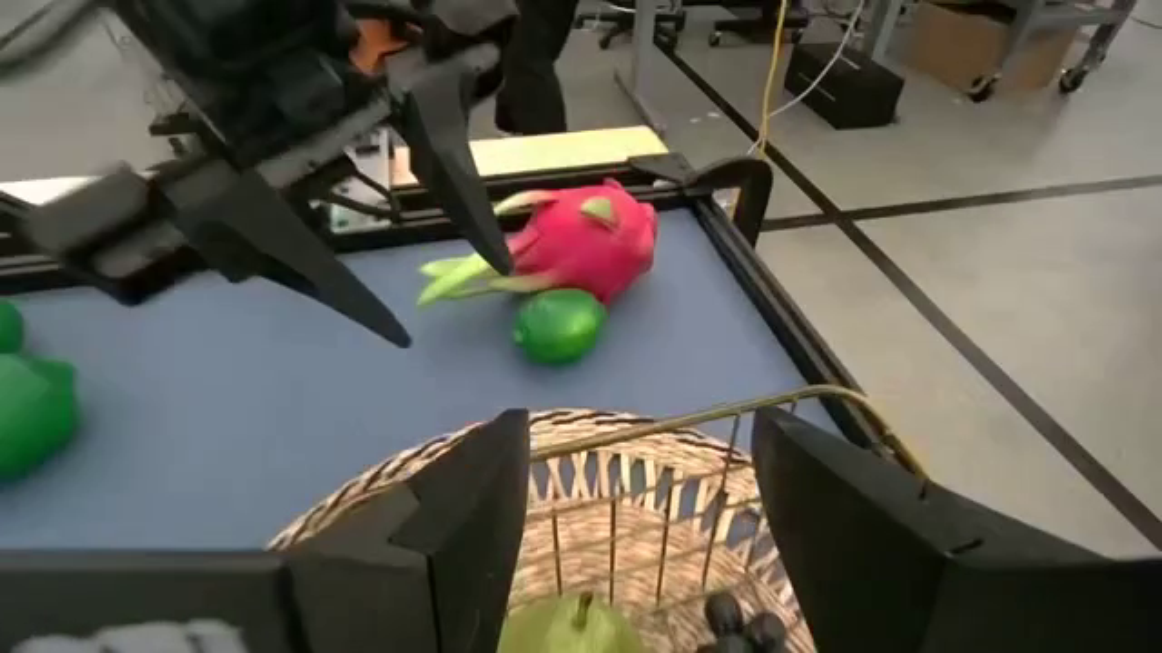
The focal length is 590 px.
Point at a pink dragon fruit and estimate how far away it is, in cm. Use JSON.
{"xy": [581, 240], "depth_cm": 41.9}
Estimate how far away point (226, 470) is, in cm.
34.5
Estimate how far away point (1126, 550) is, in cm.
125.8
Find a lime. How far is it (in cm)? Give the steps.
Location: (558, 325)
Opposite edges: (514, 327), (601, 327)
Size in the image = 601 - 514 = 87 px
Physical size ≈ 6.1 cm
Depth = focal length · physical size / size in the image = 590 · 6.1 / 87 = 41.4 cm
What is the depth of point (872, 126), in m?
2.906
